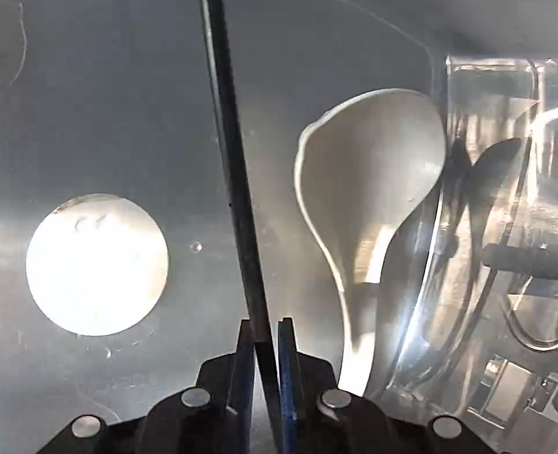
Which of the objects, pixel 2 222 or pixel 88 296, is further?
pixel 88 296

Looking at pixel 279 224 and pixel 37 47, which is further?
pixel 279 224

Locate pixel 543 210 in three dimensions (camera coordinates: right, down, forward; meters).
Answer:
(0.166, -0.013, 0.178)

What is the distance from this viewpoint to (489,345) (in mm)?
203

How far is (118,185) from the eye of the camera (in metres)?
0.101

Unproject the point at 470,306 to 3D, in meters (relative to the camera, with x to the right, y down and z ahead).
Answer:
(0.131, 0.053, 0.213)

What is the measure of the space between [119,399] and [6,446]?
55mm

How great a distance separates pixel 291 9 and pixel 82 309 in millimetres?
136

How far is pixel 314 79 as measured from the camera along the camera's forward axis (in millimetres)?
140

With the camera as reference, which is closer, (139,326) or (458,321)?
(139,326)

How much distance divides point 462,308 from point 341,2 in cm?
20.1

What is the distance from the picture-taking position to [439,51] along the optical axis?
19.2cm

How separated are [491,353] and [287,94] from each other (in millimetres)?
209

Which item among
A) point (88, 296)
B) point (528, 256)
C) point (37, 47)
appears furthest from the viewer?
point (528, 256)

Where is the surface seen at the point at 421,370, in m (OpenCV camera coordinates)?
(0.106, 0.104, 0.232)

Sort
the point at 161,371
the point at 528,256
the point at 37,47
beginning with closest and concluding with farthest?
1. the point at 37,47
2. the point at 161,371
3. the point at 528,256

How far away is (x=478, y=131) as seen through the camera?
20.3 cm

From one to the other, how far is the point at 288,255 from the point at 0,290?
11.3 cm

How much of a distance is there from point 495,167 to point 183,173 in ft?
0.634

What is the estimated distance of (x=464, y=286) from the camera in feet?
0.709

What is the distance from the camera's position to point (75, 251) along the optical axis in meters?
0.096

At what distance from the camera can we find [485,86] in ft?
0.641

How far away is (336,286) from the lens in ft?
0.564
